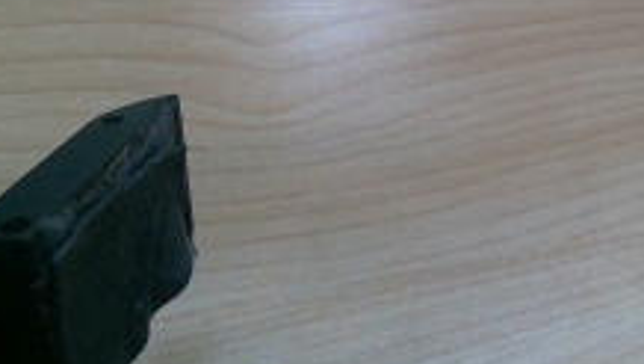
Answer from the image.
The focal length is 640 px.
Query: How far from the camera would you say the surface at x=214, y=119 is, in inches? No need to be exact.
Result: 6 inches
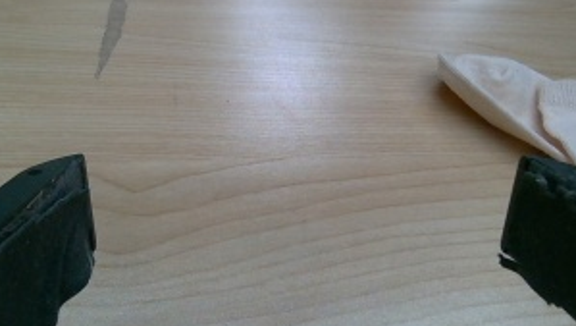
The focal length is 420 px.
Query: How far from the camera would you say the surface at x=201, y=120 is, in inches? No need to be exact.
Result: 7 inches
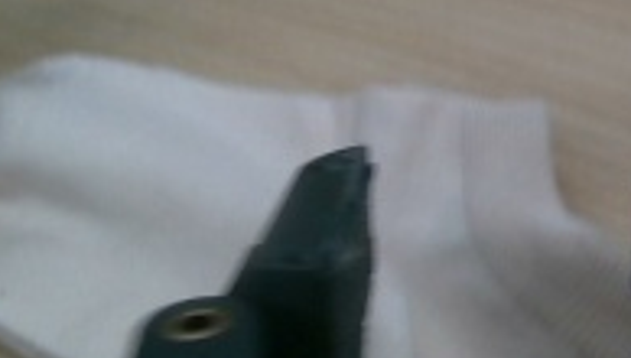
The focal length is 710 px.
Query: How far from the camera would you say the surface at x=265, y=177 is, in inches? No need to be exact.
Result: 7 inches
